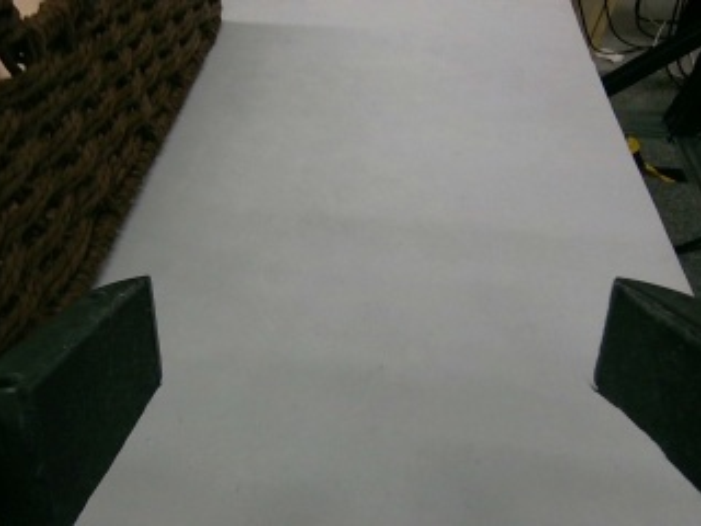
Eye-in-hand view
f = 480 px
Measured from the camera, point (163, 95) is 21.0 centimetres away.
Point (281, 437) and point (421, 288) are 6.9 centimetres apart.
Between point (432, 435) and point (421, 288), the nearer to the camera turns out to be point (432, 435).
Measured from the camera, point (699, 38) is 87.1 centimetres away.
